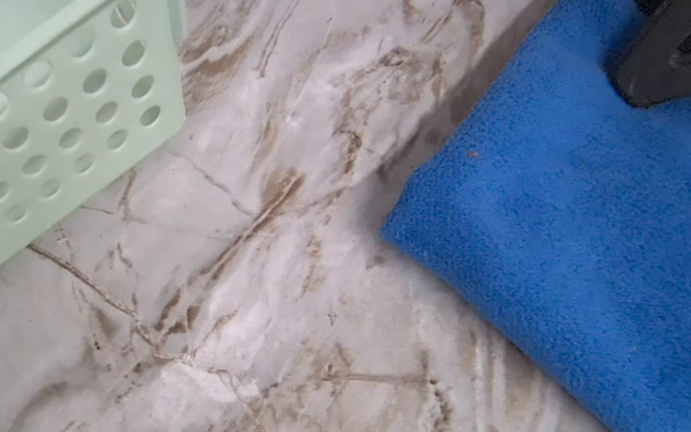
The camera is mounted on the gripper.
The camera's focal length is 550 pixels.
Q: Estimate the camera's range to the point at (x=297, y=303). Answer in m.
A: 0.195 meters
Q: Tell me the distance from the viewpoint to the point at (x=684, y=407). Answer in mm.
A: 187 millimeters
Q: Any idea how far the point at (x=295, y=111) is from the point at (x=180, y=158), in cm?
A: 4.9 centimeters
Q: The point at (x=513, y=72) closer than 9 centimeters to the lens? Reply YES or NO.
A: NO
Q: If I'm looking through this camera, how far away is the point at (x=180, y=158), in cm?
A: 21.3 centimeters
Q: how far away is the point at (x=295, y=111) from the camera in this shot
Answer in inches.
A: 9.0 inches
